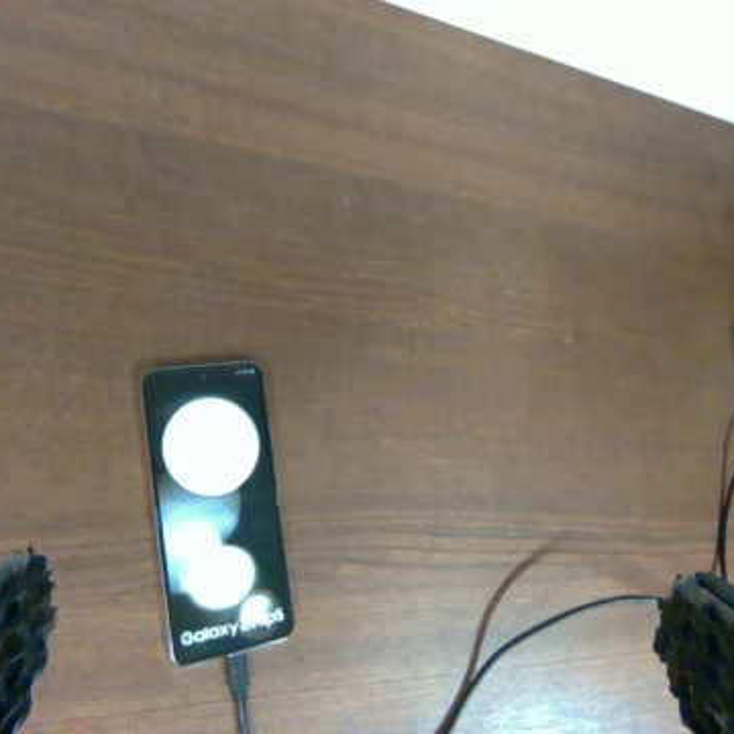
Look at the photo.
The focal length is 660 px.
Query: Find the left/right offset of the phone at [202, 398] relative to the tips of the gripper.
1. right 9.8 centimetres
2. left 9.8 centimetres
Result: 2
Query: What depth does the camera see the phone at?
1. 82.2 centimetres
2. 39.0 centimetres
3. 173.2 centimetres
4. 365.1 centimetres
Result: 2
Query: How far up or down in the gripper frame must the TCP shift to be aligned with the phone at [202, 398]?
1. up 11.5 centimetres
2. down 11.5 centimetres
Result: 2
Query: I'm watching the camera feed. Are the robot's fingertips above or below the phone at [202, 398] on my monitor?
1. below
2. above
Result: 1
